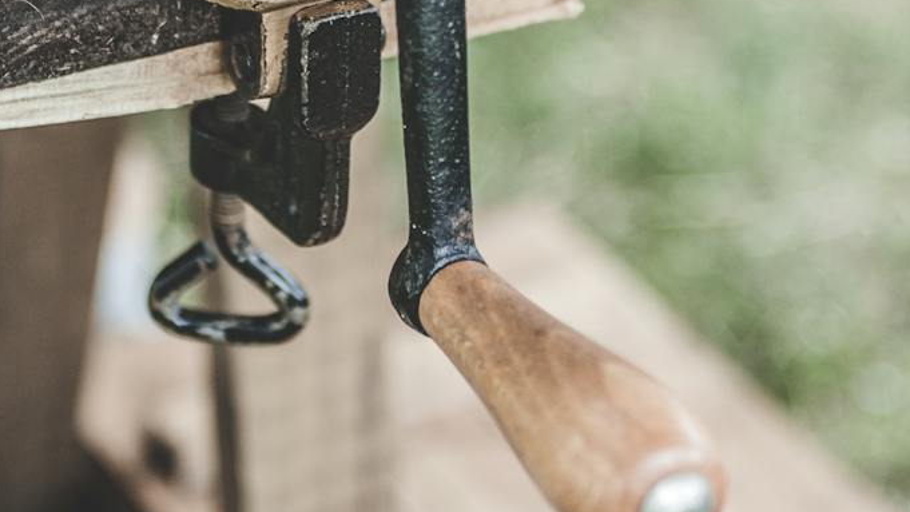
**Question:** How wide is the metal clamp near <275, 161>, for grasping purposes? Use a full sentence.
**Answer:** The width of the metal clamp near <275, 161> is 39 millimeters.

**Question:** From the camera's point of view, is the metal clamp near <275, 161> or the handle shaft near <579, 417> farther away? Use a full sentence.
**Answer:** Between the handle shaft near <579, 417> and the metal clamp near <275, 161>, the greater distance from the camera belongs to the metal clamp.

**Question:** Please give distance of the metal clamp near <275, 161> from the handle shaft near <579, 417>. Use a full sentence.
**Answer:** Going straight from the metal clamp near <275, 161> to the handle shaft near <579, 417> covers 163 millimeters.

